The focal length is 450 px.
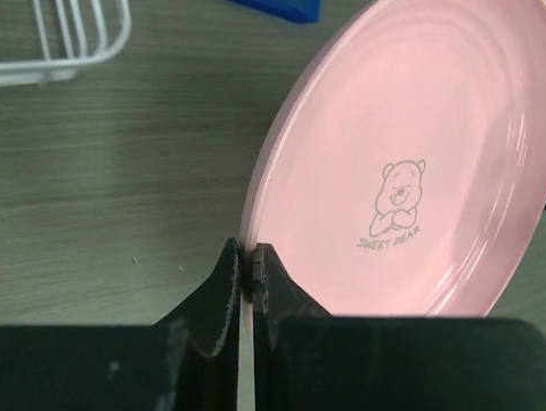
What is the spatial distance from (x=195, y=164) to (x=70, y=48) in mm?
108

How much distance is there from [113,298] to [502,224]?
239 millimetres

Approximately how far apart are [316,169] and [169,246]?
16.5 centimetres

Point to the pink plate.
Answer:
(420, 158)

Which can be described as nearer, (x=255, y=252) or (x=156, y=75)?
(x=255, y=252)

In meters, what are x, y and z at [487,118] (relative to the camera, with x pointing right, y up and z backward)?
(0.106, 0.043, -0.221)

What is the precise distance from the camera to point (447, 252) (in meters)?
0.246

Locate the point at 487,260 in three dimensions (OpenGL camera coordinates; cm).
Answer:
(11.9, -3.1, -25.1)

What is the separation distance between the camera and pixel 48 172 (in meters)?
0.271

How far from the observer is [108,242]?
0.945ft

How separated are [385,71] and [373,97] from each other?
0.036 ft

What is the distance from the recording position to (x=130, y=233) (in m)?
0.294

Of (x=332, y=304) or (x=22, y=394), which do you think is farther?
(x=332, y=304)

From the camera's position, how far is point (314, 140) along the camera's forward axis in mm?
166

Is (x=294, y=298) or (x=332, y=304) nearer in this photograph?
(x=294, y=298)

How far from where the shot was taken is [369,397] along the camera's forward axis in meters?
0.032

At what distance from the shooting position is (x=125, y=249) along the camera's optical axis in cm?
29.3

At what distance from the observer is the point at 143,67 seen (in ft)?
0.969
